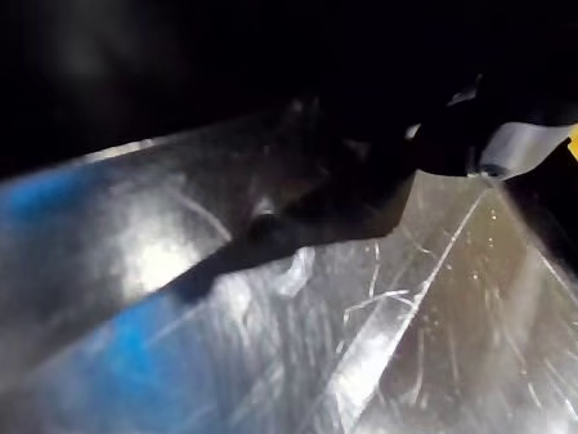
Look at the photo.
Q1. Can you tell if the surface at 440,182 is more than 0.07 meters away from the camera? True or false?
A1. true

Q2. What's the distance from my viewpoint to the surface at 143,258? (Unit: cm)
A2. 6.5 centimeters

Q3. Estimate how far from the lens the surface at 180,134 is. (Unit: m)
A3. 0.081 meters

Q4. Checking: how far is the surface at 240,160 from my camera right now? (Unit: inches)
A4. 3.4 inches

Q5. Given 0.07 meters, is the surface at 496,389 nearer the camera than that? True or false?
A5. false

